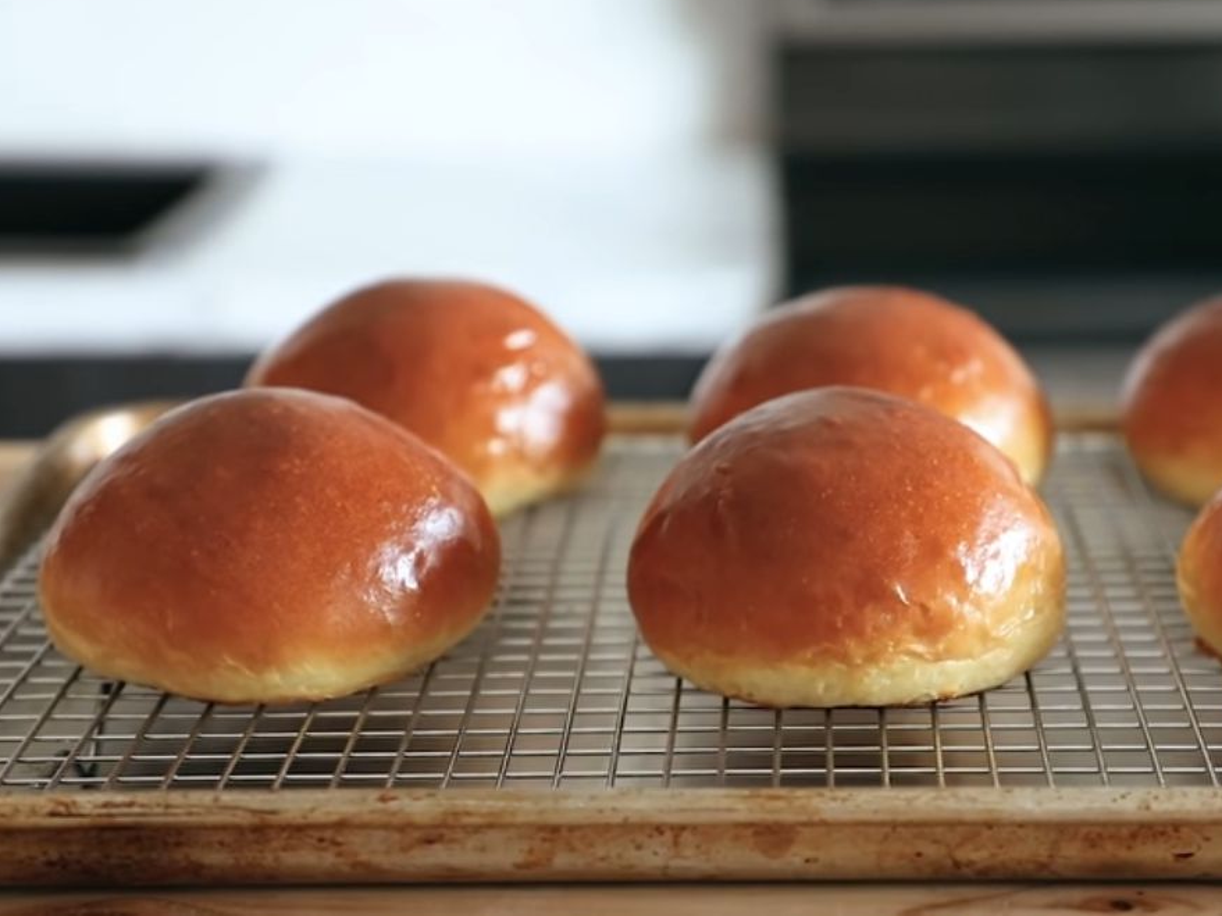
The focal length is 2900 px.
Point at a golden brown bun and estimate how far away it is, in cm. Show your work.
Pixel: (269, 553)
Opposite edges: (42, 570), (497, 537)
Span in pixels = sqrt((497 - 42)**2 + (570 - 537)**2) = 456 px
Actual span ~ 10.3 cm
Depth = focal length * actual span / span in pixels = 2900 * 10.3 / 456 = 65.5 cm
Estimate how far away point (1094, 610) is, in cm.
71.0
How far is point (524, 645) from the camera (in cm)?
69.0
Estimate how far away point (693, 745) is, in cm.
63.4
